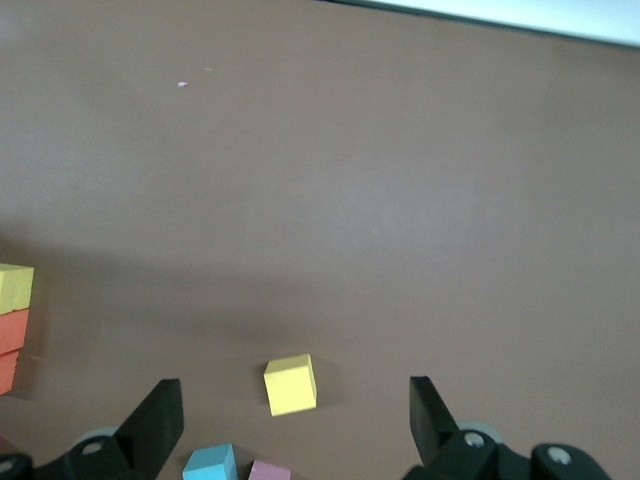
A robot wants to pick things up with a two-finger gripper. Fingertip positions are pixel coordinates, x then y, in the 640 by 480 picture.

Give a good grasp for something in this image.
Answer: [[264, 387], [319, 376]]

